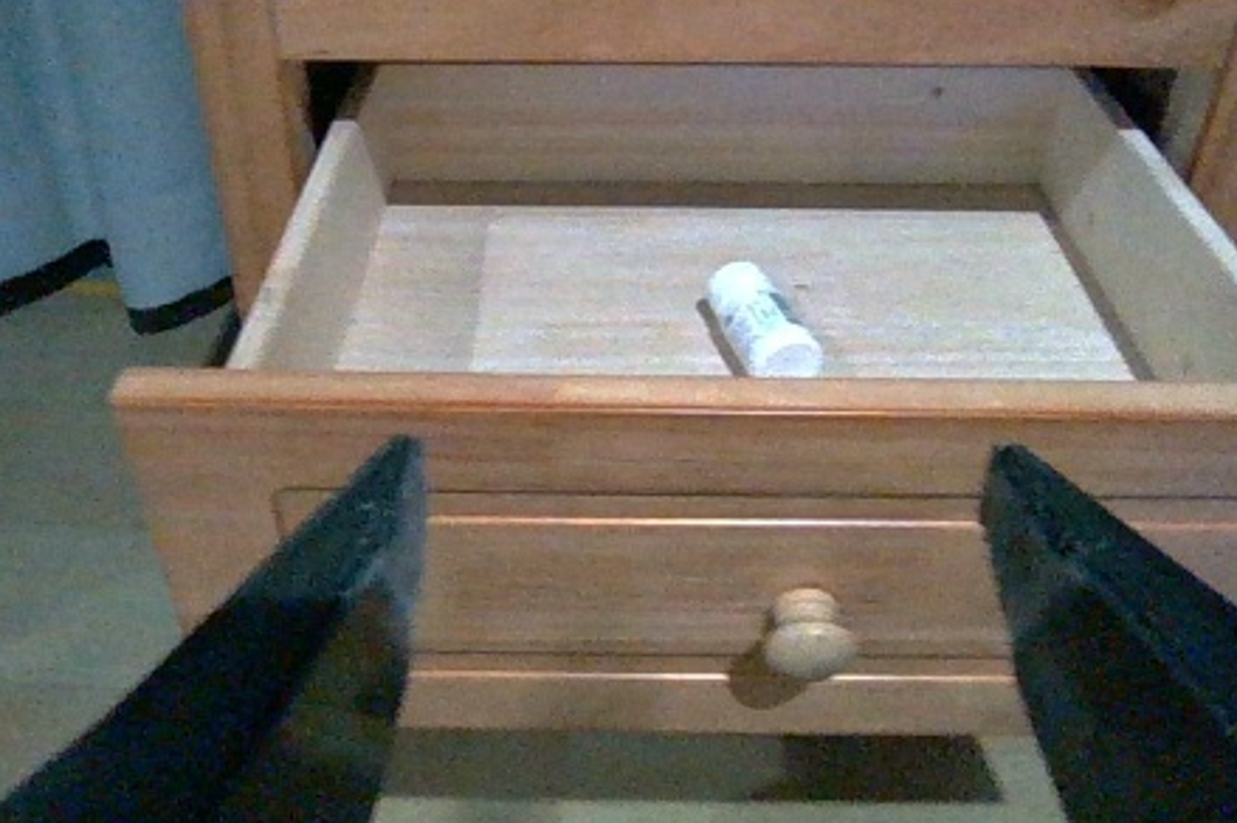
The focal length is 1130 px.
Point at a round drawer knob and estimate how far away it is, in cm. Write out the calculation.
Position in the image: (807, 646)
Opposite edges: (808, 590), (808, 680)
Size in the image = 680 - 590 = 90 px
Physical size ≈ 2.6 cm
Distance from the camera = focal length × physical size / size in the image = 1130 × 2.6 / 90 = 32.6 cm
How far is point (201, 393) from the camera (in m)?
0.293
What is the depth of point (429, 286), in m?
0.478
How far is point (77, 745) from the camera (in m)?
0.064
